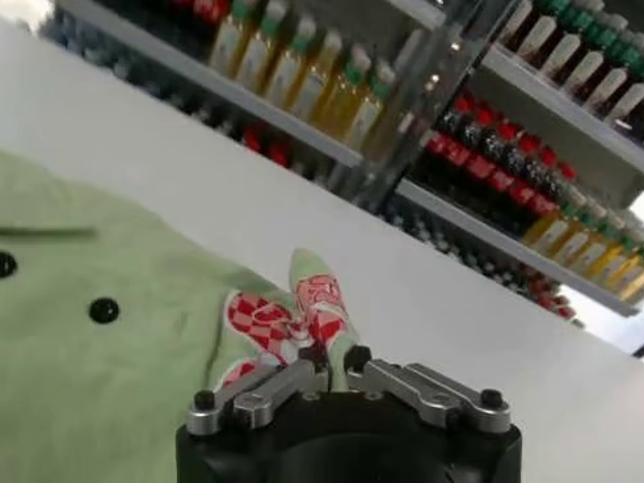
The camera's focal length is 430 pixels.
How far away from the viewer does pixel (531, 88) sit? 102.7 cm.
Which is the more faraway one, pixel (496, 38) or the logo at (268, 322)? Pixel (496, 38).
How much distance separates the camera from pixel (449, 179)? 114.5 cm.
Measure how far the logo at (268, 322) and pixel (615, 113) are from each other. 115.6 cm.
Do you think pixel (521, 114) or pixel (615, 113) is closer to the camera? Pixel (615, 113).
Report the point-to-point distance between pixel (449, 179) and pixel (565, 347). 63.0 cm.
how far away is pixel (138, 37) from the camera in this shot 94.5 cm.
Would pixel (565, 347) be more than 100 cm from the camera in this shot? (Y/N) N.
